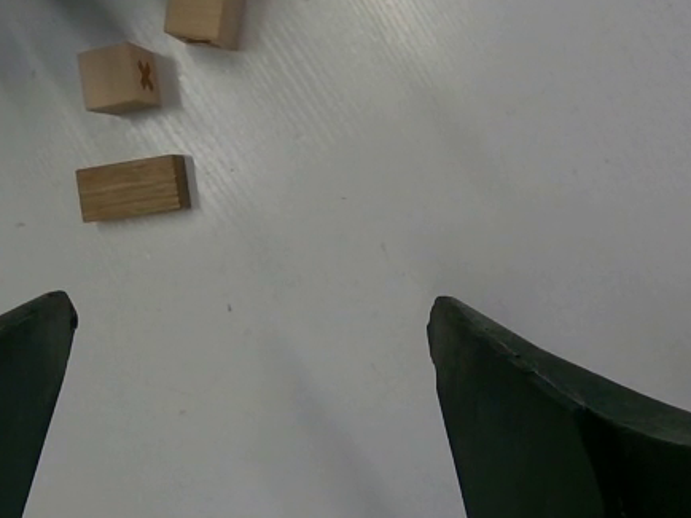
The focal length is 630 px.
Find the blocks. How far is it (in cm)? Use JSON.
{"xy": [132, 188], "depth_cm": 33.7}
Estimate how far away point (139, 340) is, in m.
0.359
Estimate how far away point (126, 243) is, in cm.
35.6
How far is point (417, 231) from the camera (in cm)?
31.5
